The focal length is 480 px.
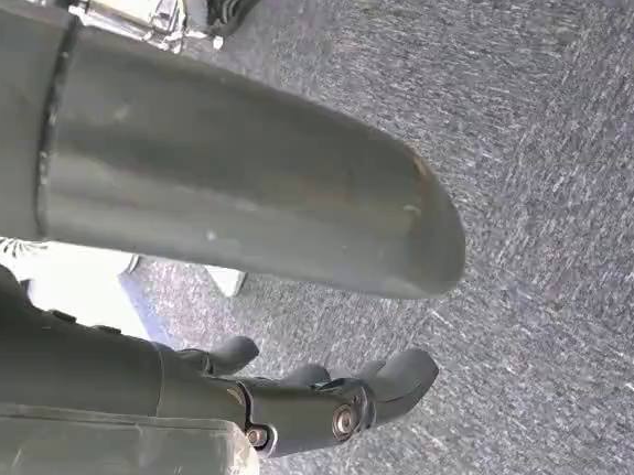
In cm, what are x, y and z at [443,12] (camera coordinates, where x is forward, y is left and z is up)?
(93.3, -24.4, 43.5)

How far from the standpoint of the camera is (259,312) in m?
1.319

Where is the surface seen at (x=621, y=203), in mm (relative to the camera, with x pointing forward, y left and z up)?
(697, -441, 49)

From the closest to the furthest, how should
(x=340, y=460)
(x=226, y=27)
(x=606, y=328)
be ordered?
(x=606, y=328)
(x=340, y=460)
(x=226, y=27)

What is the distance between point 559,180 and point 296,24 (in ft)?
2.622

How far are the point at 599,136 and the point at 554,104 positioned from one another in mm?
91

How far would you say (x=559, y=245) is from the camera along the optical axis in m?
0.755

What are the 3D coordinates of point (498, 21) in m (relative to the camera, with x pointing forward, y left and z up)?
(0.852, -0.320, 0.381)

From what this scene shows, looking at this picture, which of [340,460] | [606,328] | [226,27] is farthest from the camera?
[226,27]

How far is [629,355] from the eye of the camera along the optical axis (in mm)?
676

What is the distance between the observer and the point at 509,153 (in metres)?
0.825

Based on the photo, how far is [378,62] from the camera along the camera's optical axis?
3.429 feet

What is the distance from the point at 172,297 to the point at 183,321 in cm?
11.1

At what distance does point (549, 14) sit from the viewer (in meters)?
0.788

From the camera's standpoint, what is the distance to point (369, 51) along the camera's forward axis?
1063 millimetres

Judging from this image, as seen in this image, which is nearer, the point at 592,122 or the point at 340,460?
the point at 592,122

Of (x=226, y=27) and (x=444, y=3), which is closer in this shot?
(x=444, y=3)

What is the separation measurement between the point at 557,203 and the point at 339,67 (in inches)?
23.79

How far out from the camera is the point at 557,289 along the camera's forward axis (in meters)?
0.752

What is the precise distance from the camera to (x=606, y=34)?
2.385ft

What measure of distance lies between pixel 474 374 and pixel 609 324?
238 mm

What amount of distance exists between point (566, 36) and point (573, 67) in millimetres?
54
